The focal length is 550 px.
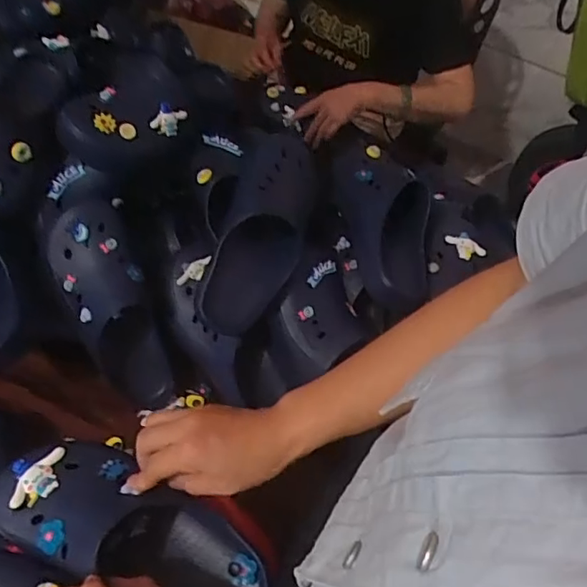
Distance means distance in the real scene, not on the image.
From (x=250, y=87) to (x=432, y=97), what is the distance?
1.209 feet

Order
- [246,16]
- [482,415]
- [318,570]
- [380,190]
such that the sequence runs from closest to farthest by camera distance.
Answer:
[482,415]
[318,570]
[380,190]
[246,16]

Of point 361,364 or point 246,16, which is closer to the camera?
point 361,364

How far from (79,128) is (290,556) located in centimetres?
59.6

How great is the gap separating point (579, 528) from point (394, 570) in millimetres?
81

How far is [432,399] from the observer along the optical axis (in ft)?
0.831

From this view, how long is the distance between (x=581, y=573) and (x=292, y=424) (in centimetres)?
28.8

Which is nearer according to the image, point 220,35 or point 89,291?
point 89,291

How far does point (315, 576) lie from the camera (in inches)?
11.74

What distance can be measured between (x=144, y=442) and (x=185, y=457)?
5.7 centimetres

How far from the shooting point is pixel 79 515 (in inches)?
18.18

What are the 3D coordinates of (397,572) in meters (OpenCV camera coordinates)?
(0.042, 0.113, 0.221)

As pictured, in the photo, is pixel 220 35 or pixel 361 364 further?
pixel 220 35

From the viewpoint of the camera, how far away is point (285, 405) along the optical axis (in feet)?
1.497

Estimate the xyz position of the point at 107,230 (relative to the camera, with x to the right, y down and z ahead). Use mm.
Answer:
(-251, -84, 735)

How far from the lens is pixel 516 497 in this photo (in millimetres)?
194

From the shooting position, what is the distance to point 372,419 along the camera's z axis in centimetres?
44.4

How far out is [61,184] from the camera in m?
0.769

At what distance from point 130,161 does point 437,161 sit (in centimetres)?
66.7

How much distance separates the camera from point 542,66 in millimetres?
1863

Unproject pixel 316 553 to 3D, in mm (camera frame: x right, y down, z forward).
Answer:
(13, 150, 314)

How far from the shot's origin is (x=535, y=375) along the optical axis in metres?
0.216

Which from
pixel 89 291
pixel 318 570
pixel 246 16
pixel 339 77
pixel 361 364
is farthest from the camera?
pixel 246 16
